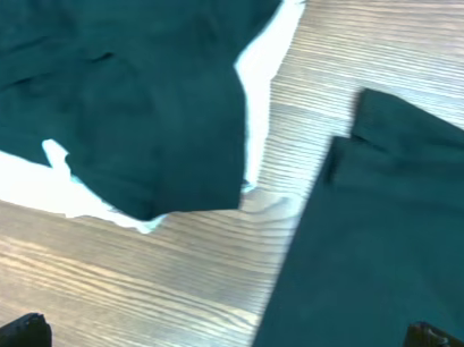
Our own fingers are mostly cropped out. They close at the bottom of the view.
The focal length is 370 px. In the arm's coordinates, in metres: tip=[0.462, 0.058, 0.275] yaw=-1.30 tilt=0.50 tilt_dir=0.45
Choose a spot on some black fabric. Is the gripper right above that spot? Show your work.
Black fabric: at (103, 75)
Spot straight below the gripper: (255, 248)
Error right in the picture ≈ -0.110 m
Error up in the picture ≈ 0.135 m
Picture right, in the arm's axes = (cos(yaw), sin(yaw)) = (cos(-1.30), sin(-1.30)) = (0.267, -0.964)
Picture up, in the arm's axes = (-sin(yaw), cos(yaw)) = (0.964, 0.267)
Move = error right × picture right + error up × picture up = -0.110 × (0.267, -0.964) + 0.135 × (0.964, 0.267) = (0.101, 0.142) m
New position = tip + move = (0.462, 0.058) + (0.101, 0.142) = (0.563, 0.200) m
Distance to move = √(0.101² + 0.142²) = 0.174 m
Lined up (within 0.02 m)? 0.174 ≥ 0.02, so no
